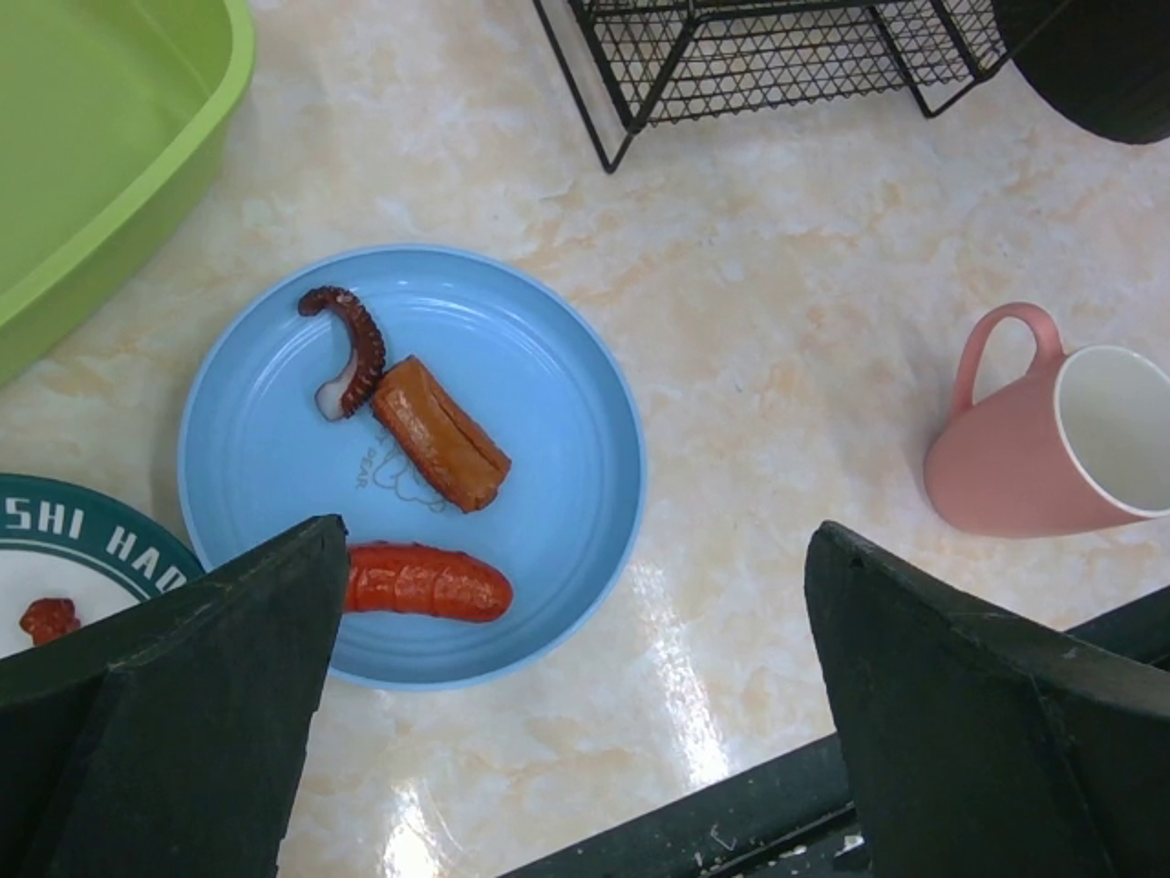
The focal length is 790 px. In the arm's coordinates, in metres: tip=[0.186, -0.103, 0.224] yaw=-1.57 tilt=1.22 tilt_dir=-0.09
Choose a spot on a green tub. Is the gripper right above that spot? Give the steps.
Green tub: at (4, 128)
Going straight down, the gripper lands at: (448, 639)
Offset right in the picture: about -0.216 m
Offset up in the picture: about 0.220 m
Picture right, in the arm's axes = (cos(yaw), sin(yaw)) = (cos(-1.57), sin(-1.57)) = (0.001, -1.000)
Picture up, in the arm's axes = (-sin(yaw), cos(yaw)) = (1.000, 0.001)
Move = offset right * picture right + offset up * picture up = -0.216 * (0.001, -1.000) + 0.220 * (1.000, 0.001) = (0.220, 0.216) m
New position = tip + move = (0.186, -0.103) + (0.220, 0.216) = (0.406, 0.113) m
Length of the move = sqrt(0.220^2 + 0.216^2) = 0.308 m
Lined up (within 0.02 m)? 0.308 >= 0.02, so no
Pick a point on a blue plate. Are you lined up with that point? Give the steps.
Blue plate: at (278, 467)
Going straight down, the gripper lands at: (448, 639)
Offset right in the picture: about -0.077 m
Offset up in the picture: about 0.070 m
Picture right, in the arm's axes = (cos(yaw), sin(yaw)) = (cos(-1.57), sin(-1.57)) = (0.001, -1.000)
Picture up, in the arm's axes = (-sin(yaw), cos(yaw)) = (1.000, 0.001)
Move = offset right * picture right + offset up * picture up = -0.077 * (0.001, -1.000) + 0.070 * (1.000, 0.001) = (0.070, 0.077) m
New position = tip + move = (0.186, -0.103) + (0.070, 0.077) = (0.256, -0.026) m
Length of the move = sqrt(0.070^2 + 0.077^2) = 0.104 m
Lined up (within 0.02 m)? 0.104 >= 0.02, so no
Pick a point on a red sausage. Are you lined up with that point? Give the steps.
Red sausage: at (412, 577)
Going straight down, the gripper lands at: (448, 639)
Offset right in the picture: about -0.018 m
Offset up in the picture: about 0.022 m
Picture right, in the arm's axes = (cos(yaw), sin(yaw)) = (cos(-1.57), sin(-1.57)) = (0.001, -1.000)
Picture up, in the arm's axes = (-sin(yaw), cos(yaw)) = (1.000, 0.001)
Move = offset right * picture right + offset up * picture up = -0.018 * (0.001, -1.000) + 0.022 * (1.000, 0.001) = (0.022, 0.018) m
New position = tip + move = (0.186, -0.103) + (0.022, 0.018) = (0.208, -0.085) m
Length of the move = sqrt(0.022^2 + 0.018^2) = 0.028 m
Lined up (within 0.02 m)? 0.028 >= 0.02, so no
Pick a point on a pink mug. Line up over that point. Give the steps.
Pink mug: at (1070, 456)
Going straight down, the gripper lands at: (448, 639)
Offset right in the picture: about 0.251 m
Offset up in the picture: about 0.074 m
Picture right, in the arm's axes = (cos(yaw), sin(yaw)) = (cos(-1.57), sin(-1.57)) = (0.001, -1.000)
Picture up, in the arm's axes = (-sin(yaw), cos(yaw)) = (1.000, 0.001)
Move = offset right * picture right + offset up * picture up = 0.251 * (0.001, -1.000) + 0.074 * (1.000, 0.001) = (0.074, -0.251) m
New position = tip + move = (0.186, -0.103) + (0.074, -0.251) = (0.260, -0.354) m
Length of the move = sqrt(0.074^2 + (-0.251)^2) = 0.262 m
Lined up before moving (within 0.02 m)? 0.262 >= 0.02, so no
